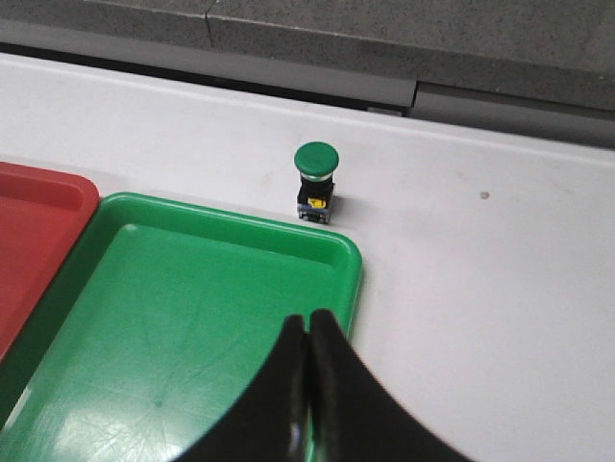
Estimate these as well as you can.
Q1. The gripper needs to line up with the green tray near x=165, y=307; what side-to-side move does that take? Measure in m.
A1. 0.124 m to the left

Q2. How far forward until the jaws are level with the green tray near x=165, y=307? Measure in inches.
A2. 10.1 in

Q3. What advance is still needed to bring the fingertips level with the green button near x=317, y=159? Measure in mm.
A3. 294 mm

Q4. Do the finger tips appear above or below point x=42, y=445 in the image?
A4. above

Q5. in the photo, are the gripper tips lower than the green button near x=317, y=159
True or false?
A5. true

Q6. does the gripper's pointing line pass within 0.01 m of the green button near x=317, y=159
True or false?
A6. false

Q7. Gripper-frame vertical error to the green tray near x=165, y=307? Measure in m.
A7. 0.142 m down

